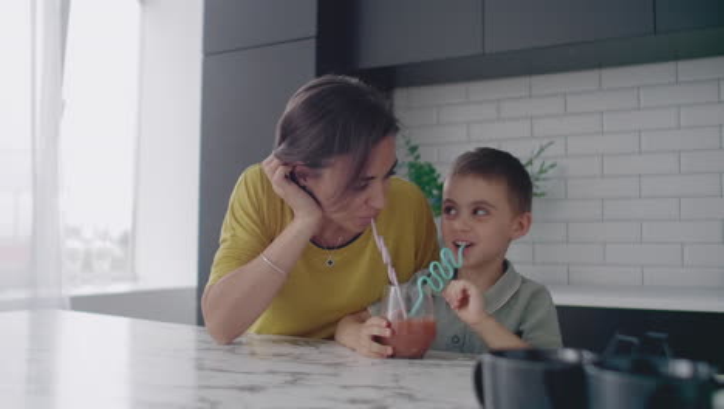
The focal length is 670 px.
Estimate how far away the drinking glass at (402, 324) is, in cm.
112.0
